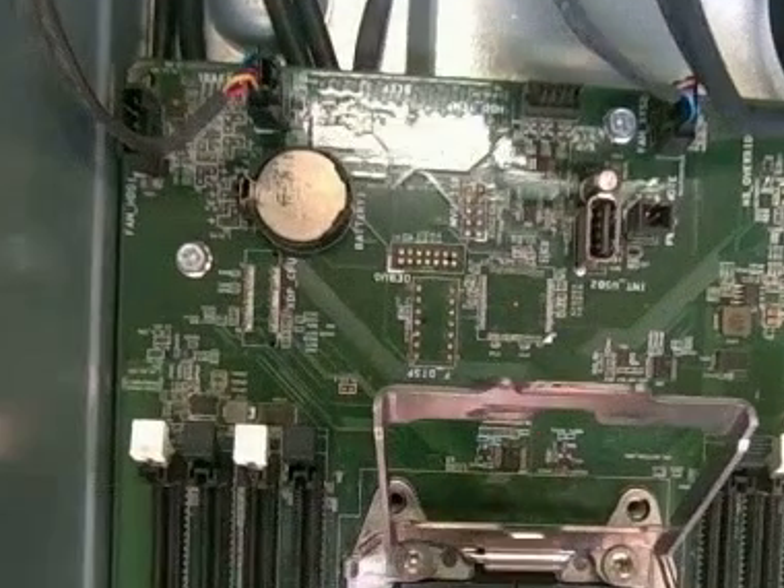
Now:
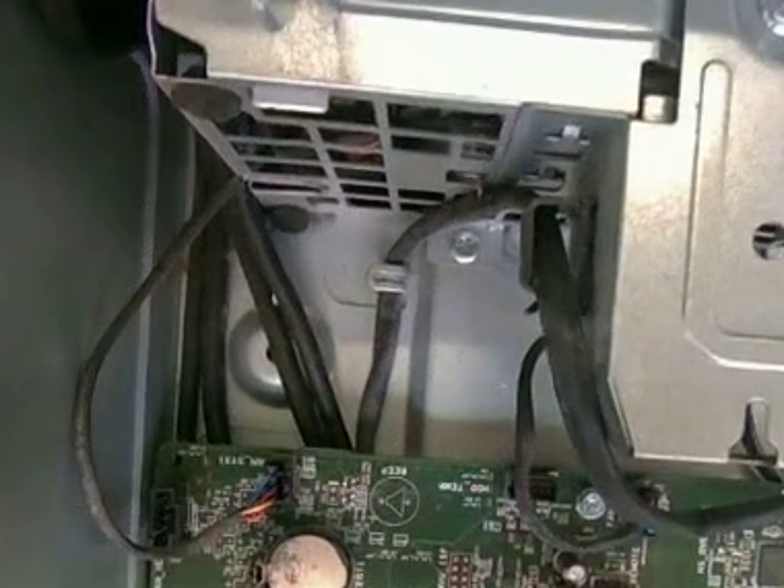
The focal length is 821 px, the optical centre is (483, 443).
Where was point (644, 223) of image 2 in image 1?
out of view
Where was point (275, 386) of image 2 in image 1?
[261, 26]
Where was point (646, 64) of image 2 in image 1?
out of view
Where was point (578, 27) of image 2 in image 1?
out of view
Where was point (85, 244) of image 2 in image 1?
out of view
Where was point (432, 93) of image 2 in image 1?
out of view
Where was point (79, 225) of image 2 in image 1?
out of view
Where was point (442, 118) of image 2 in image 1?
out of view
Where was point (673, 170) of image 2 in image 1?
out of view
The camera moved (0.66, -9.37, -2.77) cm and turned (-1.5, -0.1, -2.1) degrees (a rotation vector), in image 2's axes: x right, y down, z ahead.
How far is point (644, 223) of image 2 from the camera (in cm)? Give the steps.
Match in image 1: out of view, so can't triangulate
Depth by eye ≈ 12.9 cm
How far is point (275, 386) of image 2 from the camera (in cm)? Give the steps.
Match in image 1: (261, 26)
Lens distortion: small
With the camera's turn undone = (261, 26) rotated by (1.5, 0.1, 2.1) degrees = (275, -9)
Parallax in y = -9 - 386 = -395 px
Pixels from centre = -9 - 443 = -452 px
Depth = (focal length × move down - pixels from centre × move ahead) / parallax = (821 × (-9.37) - (-452) × (-2.77)) / (-395) = (-7692.77 - 1252.04) / (-395) = -8944.81 / (-395) = 22.6 cm
